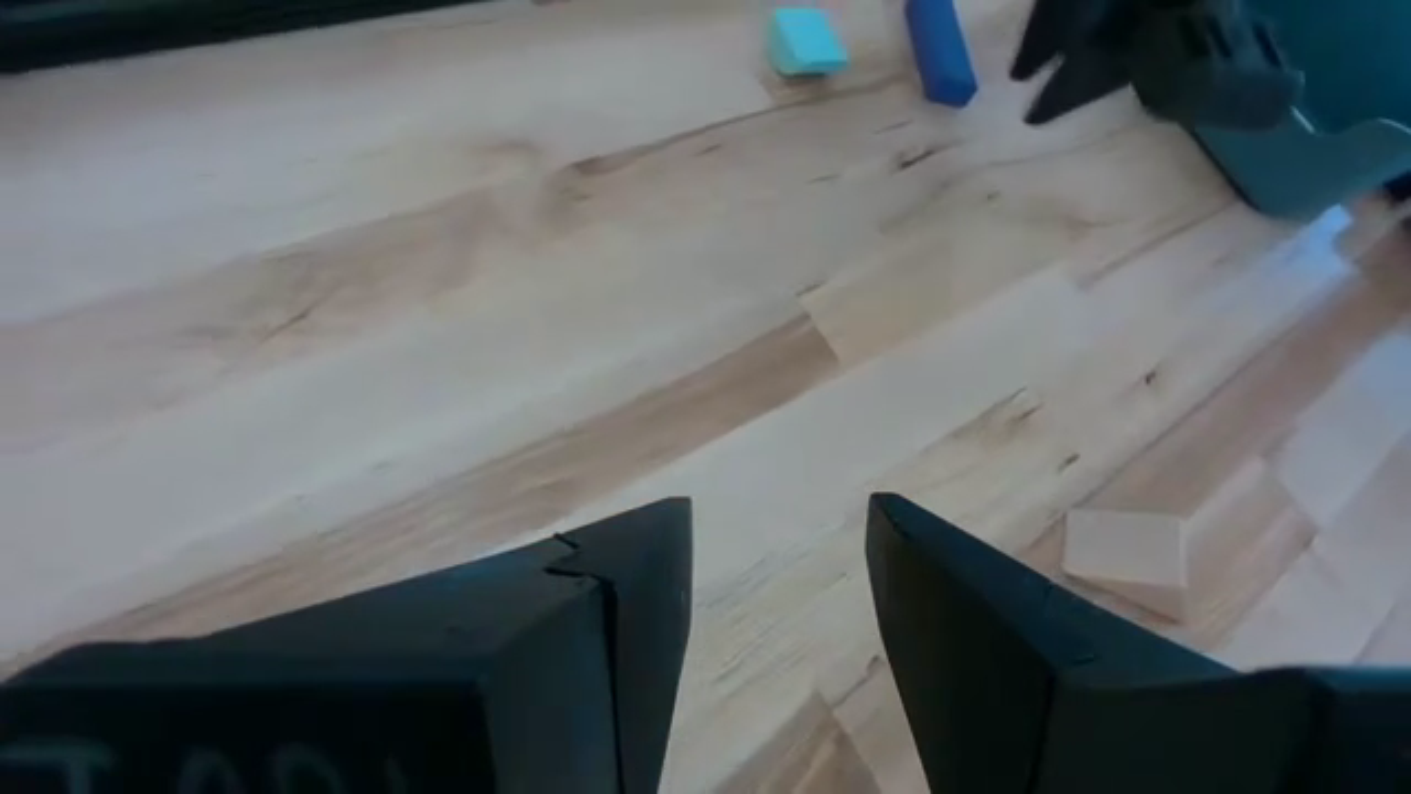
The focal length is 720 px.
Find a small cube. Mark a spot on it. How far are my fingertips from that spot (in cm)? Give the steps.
Where the fingertips would meet: pixel (778, 529), depth ≈ 11.0 cm
Small cube: pixel (805, 47), depth ≈ 34.4 cm
Ahead = object depth - fingertip depth = 34.4 - 11.0 = 23.4 cm
Right of the fingertips ≈ 3.5 cm
Down from the fingertips ≈ -19.2 cm
Straight-line distance = √(ahead² + right² + down²) = √(23.4² + 3.5² + (-19.2)²) = 30.5 cm
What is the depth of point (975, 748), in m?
0.071
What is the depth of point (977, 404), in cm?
30.3
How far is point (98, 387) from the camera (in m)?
0.209
